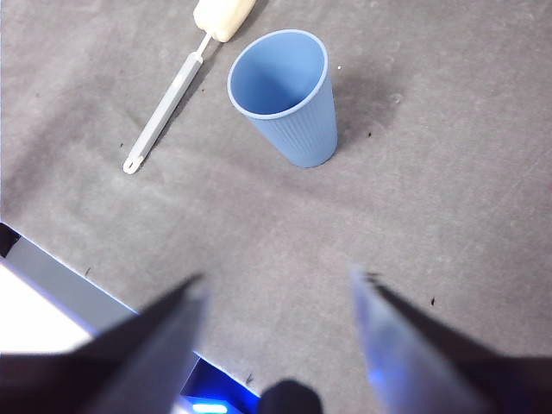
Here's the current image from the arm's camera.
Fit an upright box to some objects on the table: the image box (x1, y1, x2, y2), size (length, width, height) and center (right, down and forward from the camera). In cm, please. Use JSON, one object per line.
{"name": "blue plastic cup", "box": [228, 29, 337, 167], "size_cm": [8.2, 7.9, 10.5], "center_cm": [1.7, -8.6, 34.7]}

